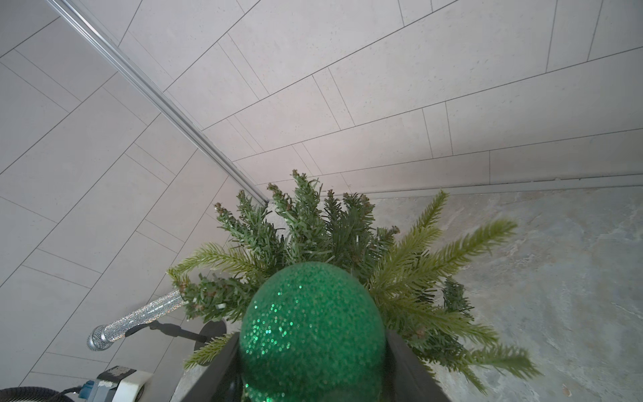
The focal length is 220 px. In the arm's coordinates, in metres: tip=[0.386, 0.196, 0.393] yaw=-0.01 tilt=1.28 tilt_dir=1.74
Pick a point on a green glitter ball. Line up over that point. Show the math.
Green glitter ball: at (312, 330)
Going straight down, the gripper lands at: (312, 341)
Gap right in the image ≈ 0.015 m
Gap up in the image ≈ -0.006 m, after correcting for the viewing angle (in raw pixels, the point is above the landing spot)
Image right, in the arm's axes = (cos(yaw), sin(yaw)) = (cos(-0.01), sin(-0.01)) = (1.000, -0.010)
Image up, in the arm's axes = (-sin(yaw), cos(yaw)) = (0.010, 1.000)
Move = gap right * image right + gap up * image up = 0.015 * (1.000, -0.010) + (-0.006) * (0.010, 1.000) = (0.015, -0.006) m
Goal = tip + move = (0.386, 0.196) + (0.015, -0.006) = (0.401, 0.190) m
Length of the move = sqrt(0.015^2 + (-0.006)^2) = 0.016 m
Already lined up (within 0.02 m)? 0.016 < 0.02, so yes
